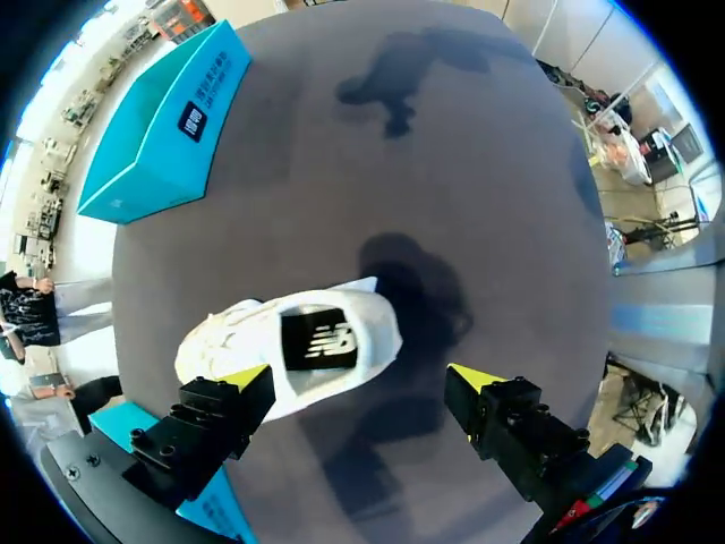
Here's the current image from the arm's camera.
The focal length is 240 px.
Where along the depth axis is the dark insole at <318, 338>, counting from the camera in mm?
221 millimetres

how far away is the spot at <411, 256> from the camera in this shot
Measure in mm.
260 millimetres

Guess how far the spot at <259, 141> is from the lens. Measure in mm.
292 millimetres

